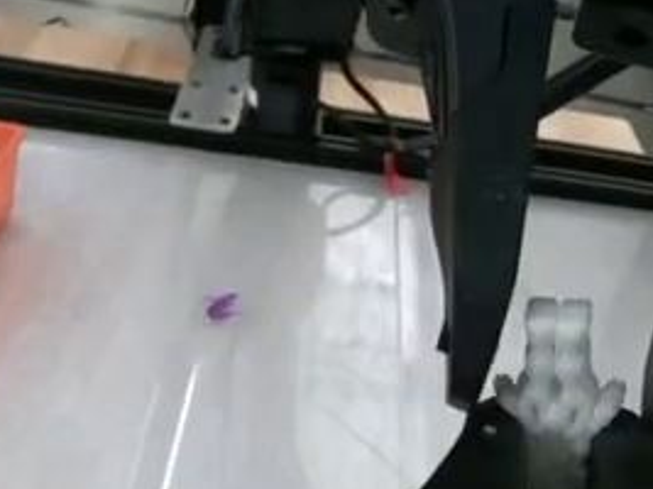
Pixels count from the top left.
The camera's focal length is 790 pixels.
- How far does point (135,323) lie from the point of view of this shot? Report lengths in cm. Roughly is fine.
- Roughly 50 centimetres from the viewpoint.
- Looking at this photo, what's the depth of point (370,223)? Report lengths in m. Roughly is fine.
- Maybe 0.61 metres.
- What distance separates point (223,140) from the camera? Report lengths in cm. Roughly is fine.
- 66 centimetres, roughly.
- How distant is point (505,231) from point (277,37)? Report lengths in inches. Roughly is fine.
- approx 22 inches
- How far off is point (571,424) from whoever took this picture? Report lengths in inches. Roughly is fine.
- 4 inches from the camera.
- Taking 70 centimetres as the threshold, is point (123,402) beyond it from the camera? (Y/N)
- N
